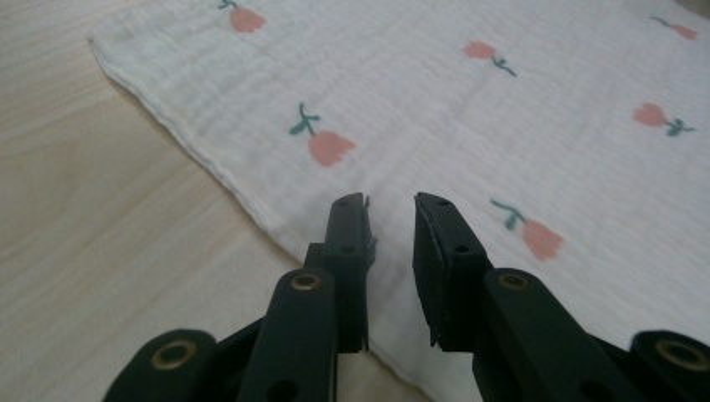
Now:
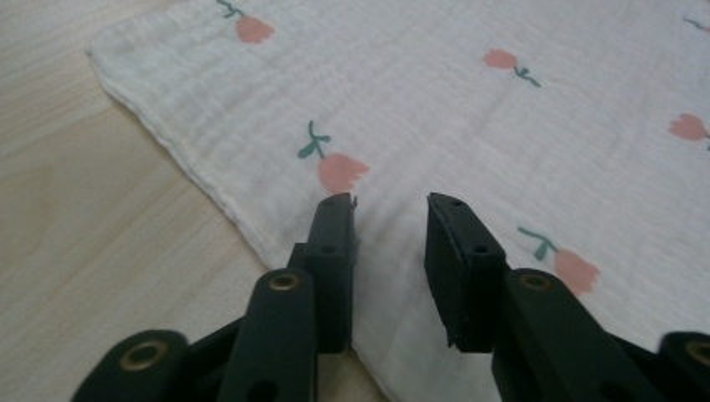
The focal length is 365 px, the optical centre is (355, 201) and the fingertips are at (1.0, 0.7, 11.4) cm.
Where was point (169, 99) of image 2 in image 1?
[168, 83]
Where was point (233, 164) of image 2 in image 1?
[229, 141]
